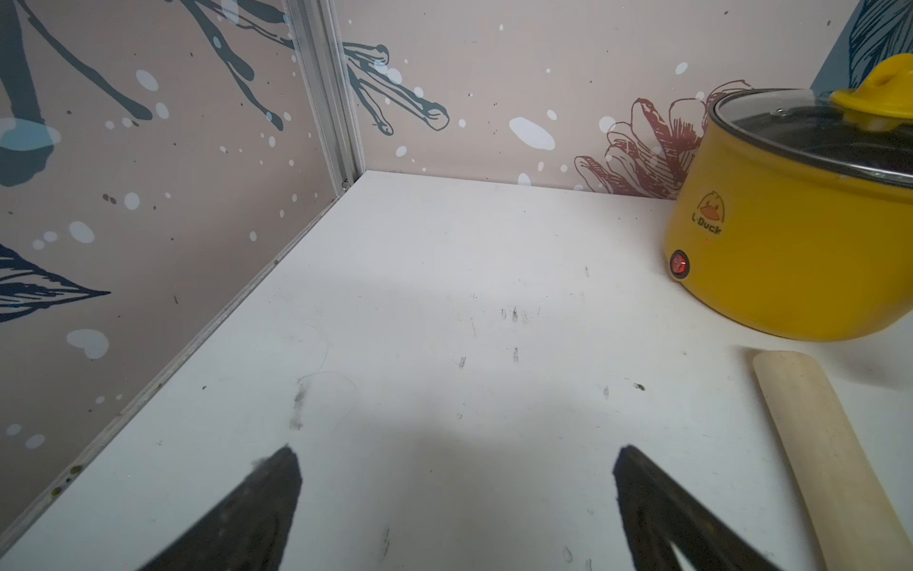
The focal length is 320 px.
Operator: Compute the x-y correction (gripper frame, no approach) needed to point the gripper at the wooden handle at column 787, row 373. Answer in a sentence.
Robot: To center the wooden handle at column 787, row 373 on the tool axis, the gripper moves 208 millimeters right and 52 millimeters down.
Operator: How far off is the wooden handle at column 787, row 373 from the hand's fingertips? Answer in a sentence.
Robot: The wooden handle at column 787, row 373 lies roughly 233 millimeters from the fingertips.
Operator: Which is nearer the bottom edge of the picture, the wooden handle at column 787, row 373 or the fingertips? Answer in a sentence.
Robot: The fingertips are closer to the bottom edge than the wooden handle at column 787, row 373.
